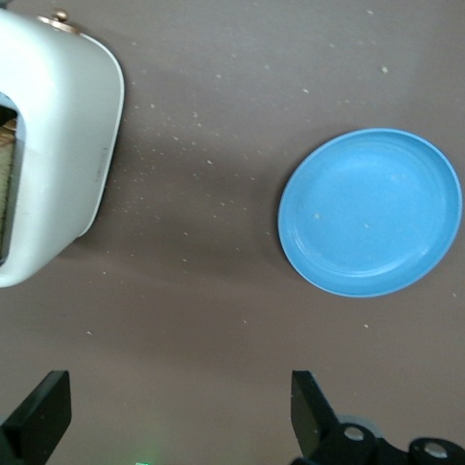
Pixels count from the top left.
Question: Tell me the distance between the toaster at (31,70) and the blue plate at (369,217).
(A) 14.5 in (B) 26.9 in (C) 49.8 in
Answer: (A)

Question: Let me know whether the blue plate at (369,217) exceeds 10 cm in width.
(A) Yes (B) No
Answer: (A)

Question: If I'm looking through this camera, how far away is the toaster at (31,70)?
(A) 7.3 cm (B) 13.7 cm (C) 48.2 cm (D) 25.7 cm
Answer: (D)

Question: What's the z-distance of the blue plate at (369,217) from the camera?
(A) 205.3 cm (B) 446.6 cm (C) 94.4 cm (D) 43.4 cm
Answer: (D)

